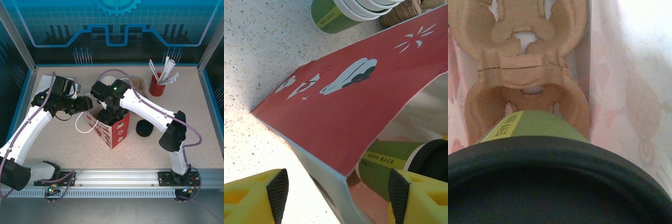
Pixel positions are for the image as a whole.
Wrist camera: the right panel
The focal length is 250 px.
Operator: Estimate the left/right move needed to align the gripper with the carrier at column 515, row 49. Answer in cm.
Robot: 1.3 centimeters to the left
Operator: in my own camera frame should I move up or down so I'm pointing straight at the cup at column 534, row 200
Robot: up
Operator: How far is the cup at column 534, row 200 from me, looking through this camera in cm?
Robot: 5.3 centimeters
